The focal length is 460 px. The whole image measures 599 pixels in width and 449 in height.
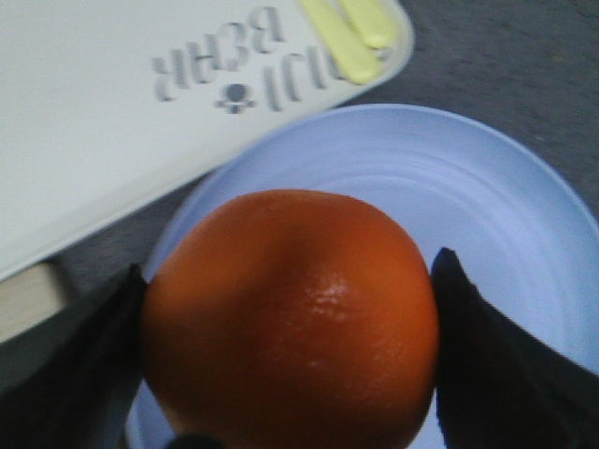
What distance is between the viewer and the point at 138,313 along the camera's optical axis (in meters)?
0.10

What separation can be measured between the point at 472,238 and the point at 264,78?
0.15 metres

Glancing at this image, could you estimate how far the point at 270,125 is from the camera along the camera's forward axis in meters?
0.26

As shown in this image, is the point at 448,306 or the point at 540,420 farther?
the point at 448,306

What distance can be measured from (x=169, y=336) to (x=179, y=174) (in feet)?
0.56

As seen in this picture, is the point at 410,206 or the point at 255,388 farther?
the point at 410,206

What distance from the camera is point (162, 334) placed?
0.299 ft

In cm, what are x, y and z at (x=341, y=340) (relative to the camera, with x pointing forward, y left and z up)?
(8.2, -0.7, -2.5)

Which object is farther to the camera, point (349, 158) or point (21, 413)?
point (349, 158)

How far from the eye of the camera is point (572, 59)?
11.40 inches

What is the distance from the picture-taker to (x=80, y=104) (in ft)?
0.85

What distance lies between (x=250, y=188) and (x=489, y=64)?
6.74 inches

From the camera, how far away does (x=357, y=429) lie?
81 millimetres

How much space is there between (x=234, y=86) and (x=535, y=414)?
0.766ft

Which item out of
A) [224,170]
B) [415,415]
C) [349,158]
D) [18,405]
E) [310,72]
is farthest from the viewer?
[310,72]

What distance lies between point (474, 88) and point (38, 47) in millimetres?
259

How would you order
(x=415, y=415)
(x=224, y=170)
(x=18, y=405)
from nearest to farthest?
(x=18, y=405) → (x=415, y=415) → (x=224, y=170)

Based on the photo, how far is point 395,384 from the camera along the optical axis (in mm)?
84

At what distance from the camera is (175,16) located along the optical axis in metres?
0.28

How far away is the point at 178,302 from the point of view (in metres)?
0.09

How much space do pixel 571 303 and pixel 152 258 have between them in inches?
8.37

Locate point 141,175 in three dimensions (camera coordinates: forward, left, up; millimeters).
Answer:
(248, 85, 15)

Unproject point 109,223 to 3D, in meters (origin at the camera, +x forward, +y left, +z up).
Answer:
(0.230, 0.095, -0.010)
